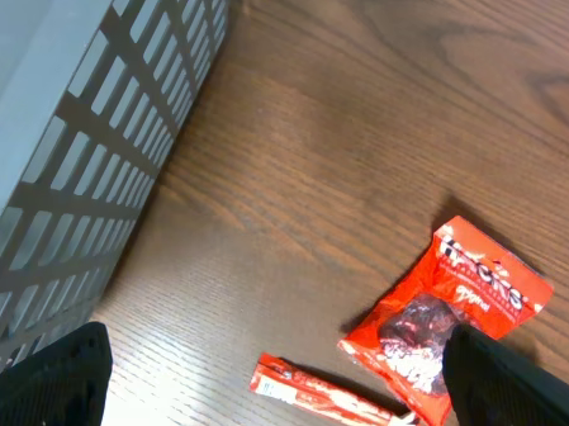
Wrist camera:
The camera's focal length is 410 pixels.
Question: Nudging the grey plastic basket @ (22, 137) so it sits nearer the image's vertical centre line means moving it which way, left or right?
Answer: right

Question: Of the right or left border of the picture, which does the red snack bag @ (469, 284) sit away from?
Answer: left

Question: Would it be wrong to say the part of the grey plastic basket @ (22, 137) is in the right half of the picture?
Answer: yes

